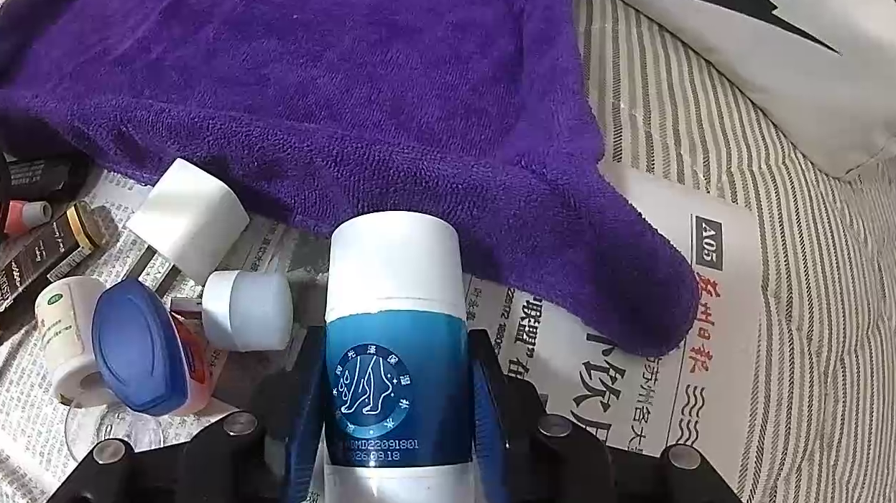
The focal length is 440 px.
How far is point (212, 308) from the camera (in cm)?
11.0
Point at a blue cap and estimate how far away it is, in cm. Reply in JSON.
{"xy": [139, 354], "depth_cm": 9.0}
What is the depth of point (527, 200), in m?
0.109
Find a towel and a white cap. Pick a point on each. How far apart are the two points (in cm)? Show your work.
Towel: at (343, 49), depth ~ 17.9 cm
White cap: at (394, 260), depth ~ 10.0 cm
Gap across the image ~ 8.7 cm
Depth gap = 17.9 - 10.0 = 7.9 cm
Total distance = sqrt(gap across the image**2 + depth gap**2) = sqrt(8.7**2 + 7.9**2) = 11.8 cm
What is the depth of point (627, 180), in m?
0.151
